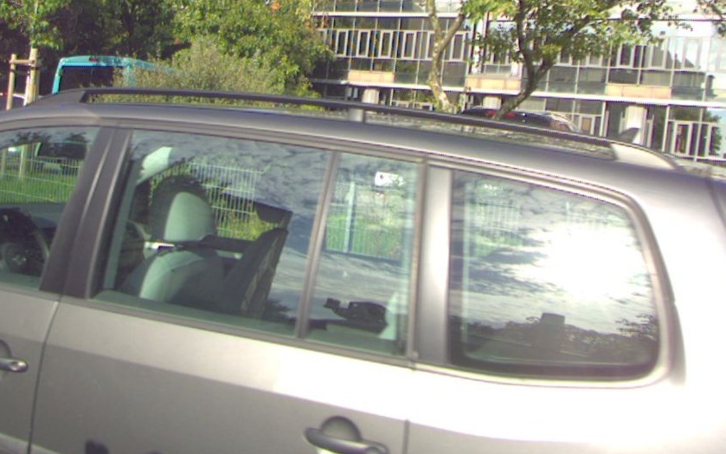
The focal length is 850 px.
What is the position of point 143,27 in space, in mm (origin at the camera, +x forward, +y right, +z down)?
(44224, -11789, -10286)

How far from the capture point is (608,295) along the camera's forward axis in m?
1.88

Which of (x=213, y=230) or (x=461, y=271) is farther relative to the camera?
(x=213, y=230)

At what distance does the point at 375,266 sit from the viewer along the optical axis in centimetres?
354

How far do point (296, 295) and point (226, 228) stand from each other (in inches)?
25.9

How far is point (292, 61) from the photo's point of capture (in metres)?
42.7

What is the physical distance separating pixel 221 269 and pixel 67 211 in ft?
2.03

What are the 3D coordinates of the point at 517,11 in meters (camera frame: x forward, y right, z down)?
(6.77, 1.17, -1.60)

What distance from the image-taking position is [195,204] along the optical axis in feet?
8.51

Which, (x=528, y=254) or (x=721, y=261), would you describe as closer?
(x=721, y=261)

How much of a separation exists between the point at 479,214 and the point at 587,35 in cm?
748

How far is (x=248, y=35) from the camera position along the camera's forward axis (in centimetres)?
4023

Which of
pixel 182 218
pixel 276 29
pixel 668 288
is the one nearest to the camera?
pixel 668 288

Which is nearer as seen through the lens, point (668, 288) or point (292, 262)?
point (668, 288)

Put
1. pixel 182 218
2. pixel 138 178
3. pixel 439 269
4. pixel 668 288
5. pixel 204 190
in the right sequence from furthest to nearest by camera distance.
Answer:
pixel 204 190 > pixel 182 218 > pixel 138 178 > pixel 439 269 > pixel 668 288

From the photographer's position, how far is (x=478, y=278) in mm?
2091

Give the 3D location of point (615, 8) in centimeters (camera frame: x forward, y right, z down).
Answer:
(849, 236, -201)

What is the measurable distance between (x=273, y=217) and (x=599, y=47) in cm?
655

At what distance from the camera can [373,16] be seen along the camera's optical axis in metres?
48.5

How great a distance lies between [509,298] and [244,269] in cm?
130

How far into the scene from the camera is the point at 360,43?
162 ft

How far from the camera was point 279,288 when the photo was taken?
126 inches

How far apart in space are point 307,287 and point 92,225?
1.33 metres
